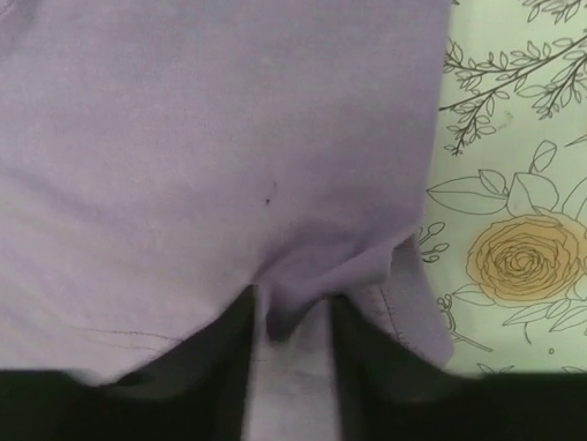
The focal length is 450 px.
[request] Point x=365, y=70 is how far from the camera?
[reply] 0.128 metres.
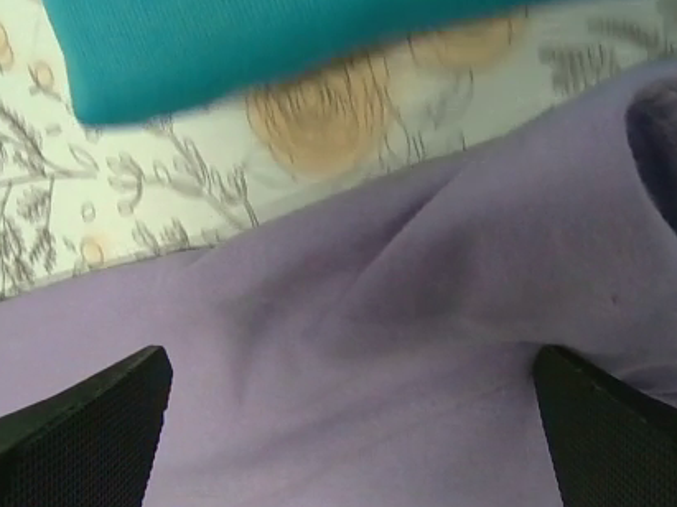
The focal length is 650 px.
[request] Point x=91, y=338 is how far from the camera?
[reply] 0.219 metres.
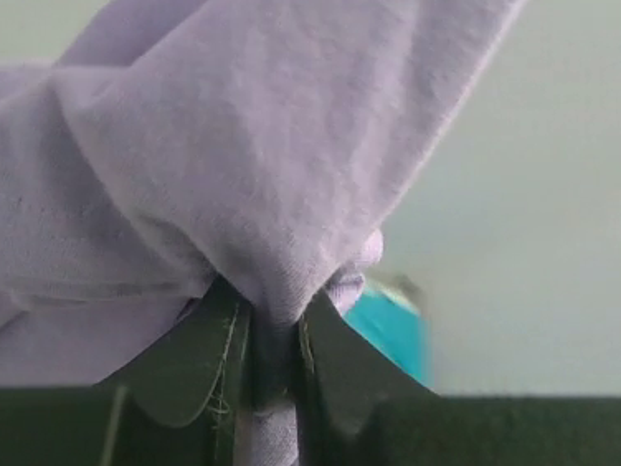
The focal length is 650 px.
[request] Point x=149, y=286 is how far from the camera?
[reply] 0.125 metres.
